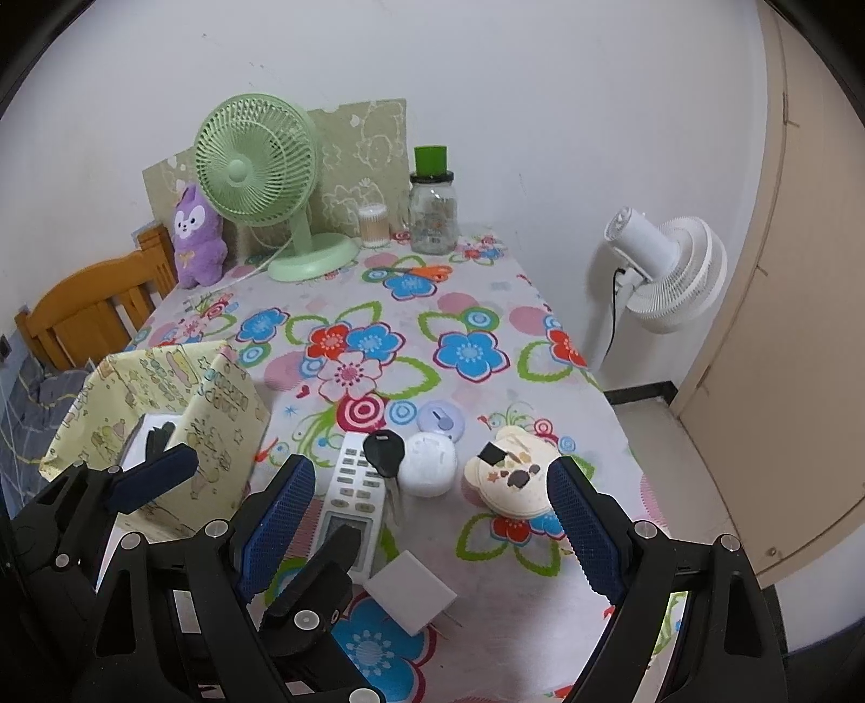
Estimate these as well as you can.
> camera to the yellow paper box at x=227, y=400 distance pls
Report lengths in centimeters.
22.7cm.
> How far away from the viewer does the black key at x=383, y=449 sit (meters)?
0.242m.
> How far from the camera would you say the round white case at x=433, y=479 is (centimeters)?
23.4cm.
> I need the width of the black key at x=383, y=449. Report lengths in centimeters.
3.0cm.
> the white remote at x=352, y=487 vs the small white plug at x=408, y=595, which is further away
The white remote.
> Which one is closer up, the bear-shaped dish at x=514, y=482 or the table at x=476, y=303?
The bear-shaped dish.
